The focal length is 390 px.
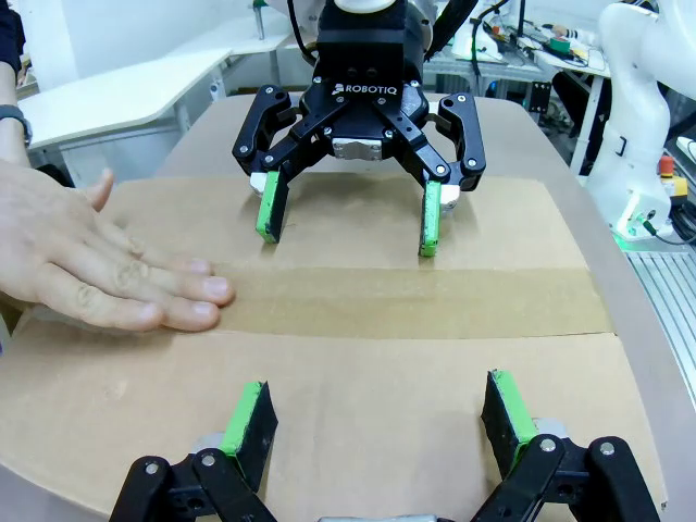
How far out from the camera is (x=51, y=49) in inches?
43.85

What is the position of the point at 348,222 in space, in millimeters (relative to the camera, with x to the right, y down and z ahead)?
(0, -28, 246)

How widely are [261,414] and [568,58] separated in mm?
1871

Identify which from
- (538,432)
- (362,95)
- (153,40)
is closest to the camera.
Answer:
(538,432)

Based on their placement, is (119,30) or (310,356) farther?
(119,30)

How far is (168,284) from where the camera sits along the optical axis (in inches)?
7.45

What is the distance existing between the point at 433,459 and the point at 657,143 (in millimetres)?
647

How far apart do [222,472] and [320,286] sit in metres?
0.127

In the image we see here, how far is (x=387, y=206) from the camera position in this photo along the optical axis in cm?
25.7

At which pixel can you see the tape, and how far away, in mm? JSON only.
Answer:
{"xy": [413, 301], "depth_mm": 197}

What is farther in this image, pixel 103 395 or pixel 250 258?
pixel 250 258

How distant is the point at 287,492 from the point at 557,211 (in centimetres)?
24.1

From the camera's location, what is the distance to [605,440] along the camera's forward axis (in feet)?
0.275

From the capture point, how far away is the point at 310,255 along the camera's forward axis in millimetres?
225

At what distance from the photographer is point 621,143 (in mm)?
516

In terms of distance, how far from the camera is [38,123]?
79.6 centimetres

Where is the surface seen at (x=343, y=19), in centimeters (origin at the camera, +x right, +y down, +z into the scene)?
(-0.3, -14.8, 20.4)

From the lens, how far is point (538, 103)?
1.459 metres
